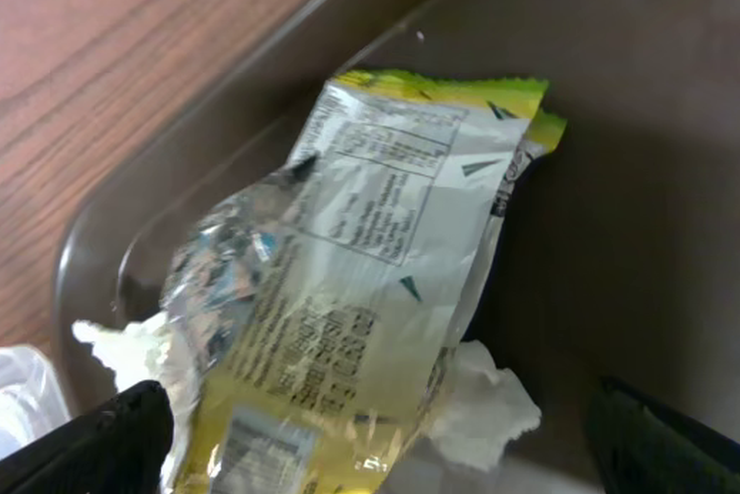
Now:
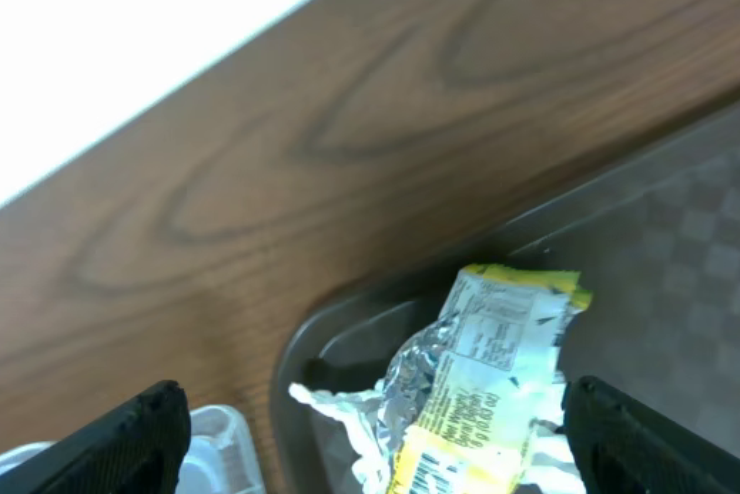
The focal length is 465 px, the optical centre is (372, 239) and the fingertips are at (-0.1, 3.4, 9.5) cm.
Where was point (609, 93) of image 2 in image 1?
out of view
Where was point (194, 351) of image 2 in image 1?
out of view
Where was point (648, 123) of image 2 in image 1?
out of view
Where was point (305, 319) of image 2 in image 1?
[82, 209]
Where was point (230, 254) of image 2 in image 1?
[9, 137]
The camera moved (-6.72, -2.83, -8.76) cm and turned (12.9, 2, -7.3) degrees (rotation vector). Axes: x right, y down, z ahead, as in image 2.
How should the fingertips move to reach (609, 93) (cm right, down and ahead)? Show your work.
Same point in image 1: out of view, so can't triangulate
Depth: about 22.3 cm
Right of the camera: about 11.5 cm
Down from the camera: about -7.1 cm
Offset = (right, down, depth) - fingertips = (11.5, -7.1, 22.3) - (-0.1, 3.4, 9.5) = (11.6, -10.5, 12.8) cm
Is that point where the fingertips would close? no
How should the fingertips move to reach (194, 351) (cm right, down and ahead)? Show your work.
Same point in image 1: out of view, so can't triangulate
Depth: about 27.0 cm
Right of the camera = (x - centre x) * depth / focal length = (194 - 372) * 27.0 / 465 = -10.3 cm
Down from the camera = (y - centre y) * depth / focal length = (351 - 239) * 27.0 / 465 = 6.5 cm
Offset = (right, down, depth) - fingertips = (-10.3, 6.5, 27.0) - (-0.1, 3.4, 9.5) = (-10.2, 3.1, 17.5) cm
Is that point where the fingertips would close? no
